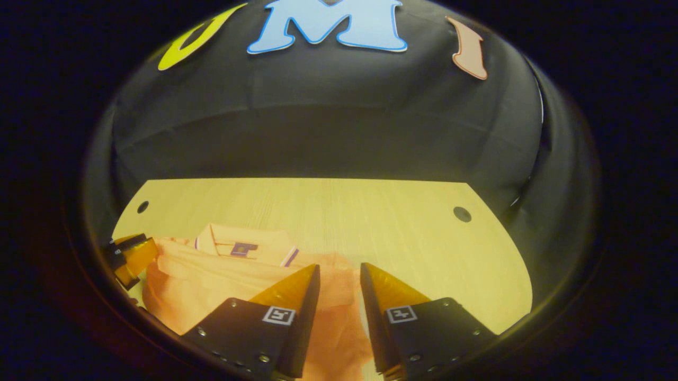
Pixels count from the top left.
what is distance of the table near x=398, y=223 to the camera
0.284 m
what is distance of the surface at x=213, y=123 to the camera
0.282 m
what is distance of the shirt near x=212, y=280 to the camera
0.151 m
what is distance of the surface at x=252, y=209 to the camera
0.281 m
what is distance of the surface at x=266, y=227 to the camera
0.254 m
what is distance of the surface at x=247, y=305 to the camera
0.062 m
i need the depth for the surface at x=366, y=94
0.286 m
